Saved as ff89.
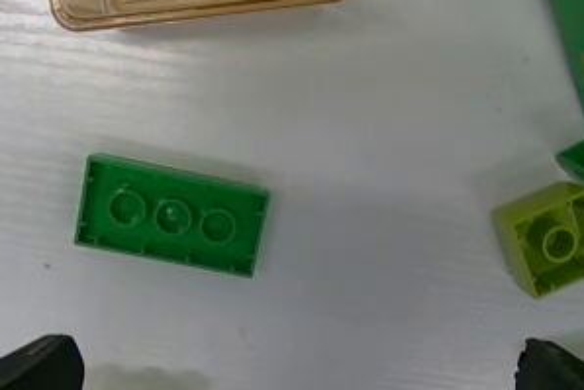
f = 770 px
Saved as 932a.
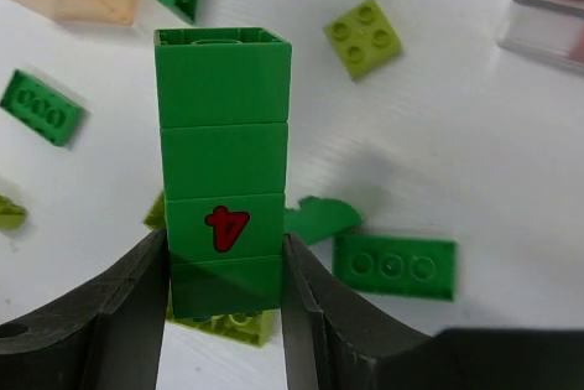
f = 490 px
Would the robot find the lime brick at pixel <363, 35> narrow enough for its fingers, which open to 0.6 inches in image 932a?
No
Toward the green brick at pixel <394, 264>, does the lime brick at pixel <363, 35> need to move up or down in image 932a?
Down
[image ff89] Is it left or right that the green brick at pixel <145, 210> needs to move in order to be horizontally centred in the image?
Right
